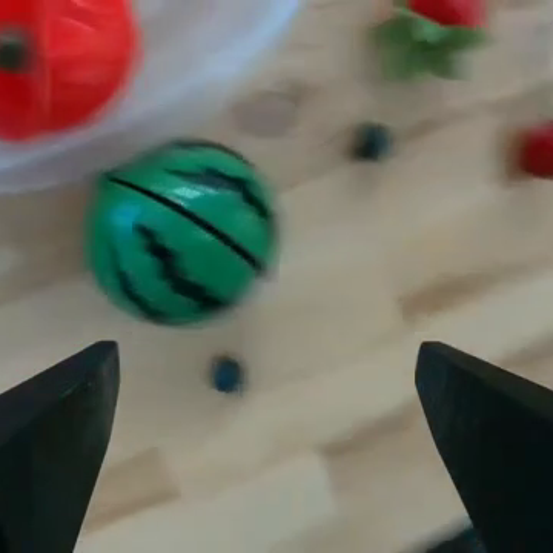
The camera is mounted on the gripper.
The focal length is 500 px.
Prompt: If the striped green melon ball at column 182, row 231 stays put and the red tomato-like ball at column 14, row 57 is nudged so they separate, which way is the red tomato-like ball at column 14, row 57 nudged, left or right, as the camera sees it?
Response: left

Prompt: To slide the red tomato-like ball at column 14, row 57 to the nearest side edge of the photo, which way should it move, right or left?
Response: left

